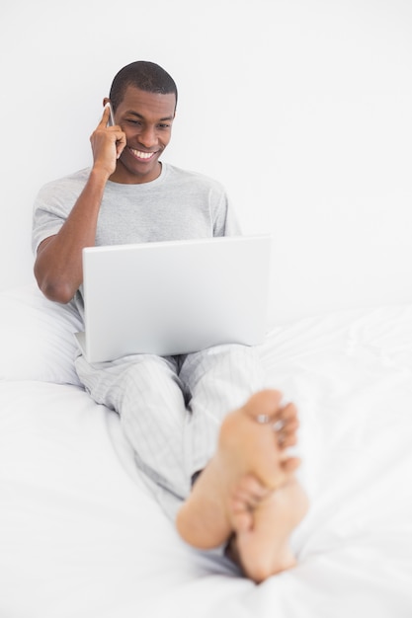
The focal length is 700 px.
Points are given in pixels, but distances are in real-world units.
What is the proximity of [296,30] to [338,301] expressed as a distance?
3.00 ft

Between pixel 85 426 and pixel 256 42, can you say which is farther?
pixel 256 42

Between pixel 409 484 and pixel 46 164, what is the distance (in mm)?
1353

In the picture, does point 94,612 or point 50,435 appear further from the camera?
point 50,435

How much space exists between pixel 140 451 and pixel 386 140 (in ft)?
5.30

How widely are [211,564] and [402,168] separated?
180 cm

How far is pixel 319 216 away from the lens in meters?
2.38

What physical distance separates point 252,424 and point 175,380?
0.53 metres

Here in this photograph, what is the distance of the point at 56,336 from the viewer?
1701mm

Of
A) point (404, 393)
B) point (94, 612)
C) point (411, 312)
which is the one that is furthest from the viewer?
point (411, 312)

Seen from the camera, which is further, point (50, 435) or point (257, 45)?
point (257, 45)

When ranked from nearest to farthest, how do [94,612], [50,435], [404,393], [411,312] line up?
[94,612], [50,435], [404,393], [411,312]

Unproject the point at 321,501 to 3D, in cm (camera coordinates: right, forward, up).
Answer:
(18, 112, -31)

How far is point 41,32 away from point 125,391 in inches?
44.2

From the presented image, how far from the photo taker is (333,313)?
213 cm

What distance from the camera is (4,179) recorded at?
199cm

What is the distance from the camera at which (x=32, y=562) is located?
985mm

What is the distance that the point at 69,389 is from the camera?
1.57 metres

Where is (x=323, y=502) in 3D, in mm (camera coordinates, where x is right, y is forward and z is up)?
(187, 1118, -309)

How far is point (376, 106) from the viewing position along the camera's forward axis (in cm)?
235

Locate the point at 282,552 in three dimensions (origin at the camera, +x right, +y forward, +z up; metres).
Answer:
(0.10, 0.96, -0.33)

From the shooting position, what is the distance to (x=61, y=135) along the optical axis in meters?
2.01

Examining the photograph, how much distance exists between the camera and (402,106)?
2.39 m
